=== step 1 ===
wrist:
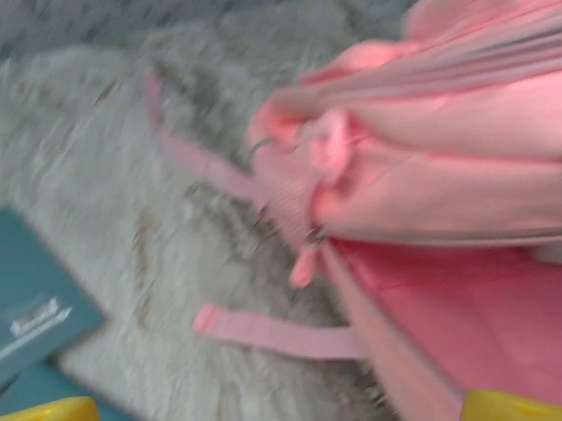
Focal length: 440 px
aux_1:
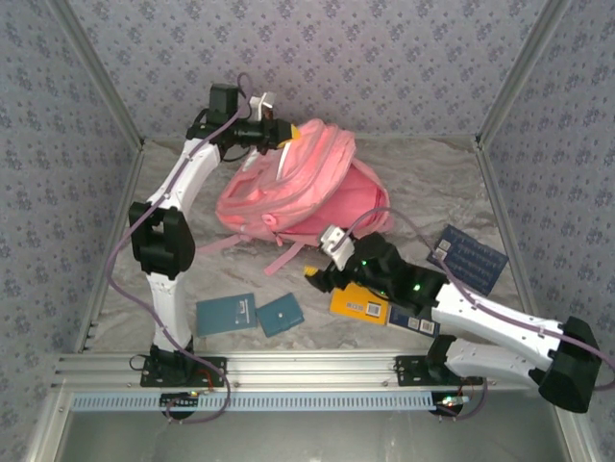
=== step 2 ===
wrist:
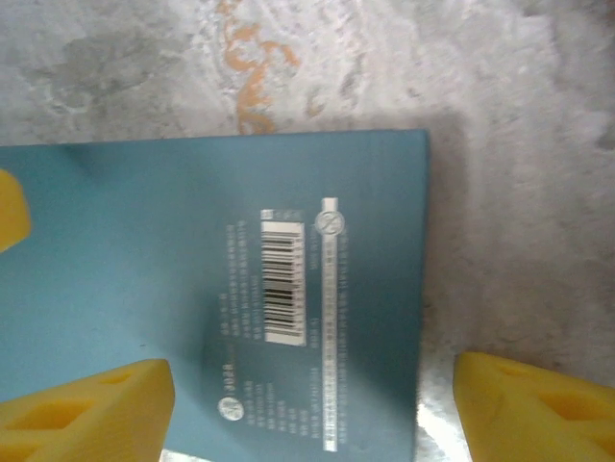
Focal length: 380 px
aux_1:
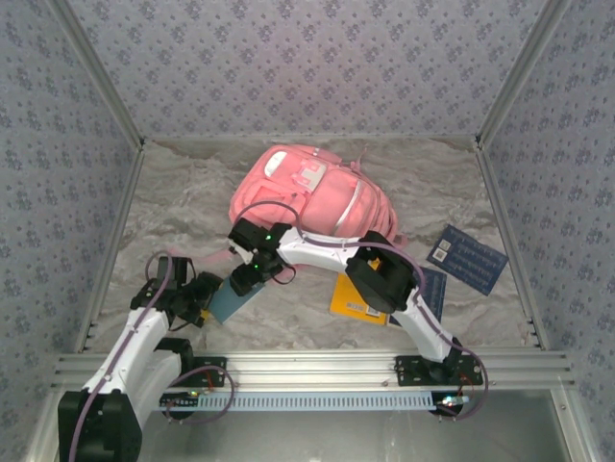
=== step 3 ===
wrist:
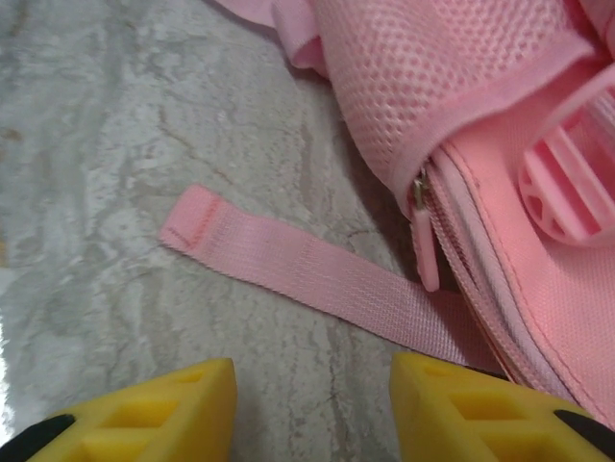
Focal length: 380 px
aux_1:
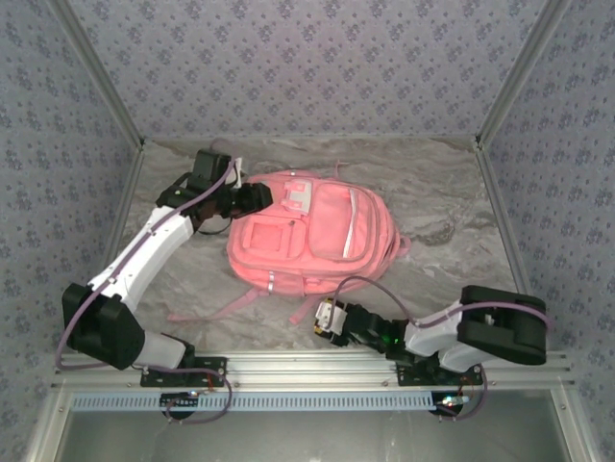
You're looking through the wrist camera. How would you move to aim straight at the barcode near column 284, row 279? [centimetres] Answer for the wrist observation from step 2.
0.7 centimeters left; 2.4 centimeters up.
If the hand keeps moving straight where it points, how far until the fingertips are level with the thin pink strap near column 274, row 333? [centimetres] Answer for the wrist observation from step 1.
20.5 centimeters.
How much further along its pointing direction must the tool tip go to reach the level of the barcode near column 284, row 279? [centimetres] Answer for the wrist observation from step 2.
0.6 centimeters.
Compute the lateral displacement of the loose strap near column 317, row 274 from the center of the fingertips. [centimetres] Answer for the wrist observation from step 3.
0.2 centimeters right.
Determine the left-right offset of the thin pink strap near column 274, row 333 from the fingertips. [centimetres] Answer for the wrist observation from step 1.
0.1 centimeters left.
